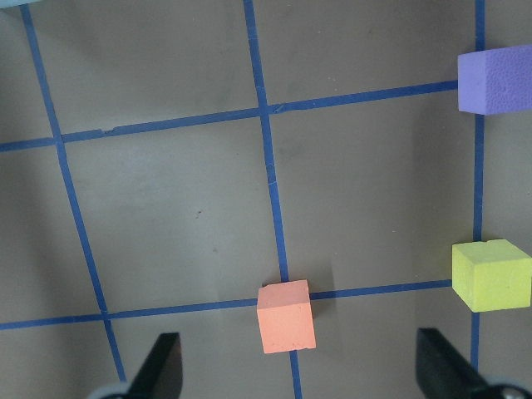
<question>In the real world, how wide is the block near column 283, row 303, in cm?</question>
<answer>6.0 centimetres</answer>
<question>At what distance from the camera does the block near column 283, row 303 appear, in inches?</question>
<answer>17.4 inches</answer>
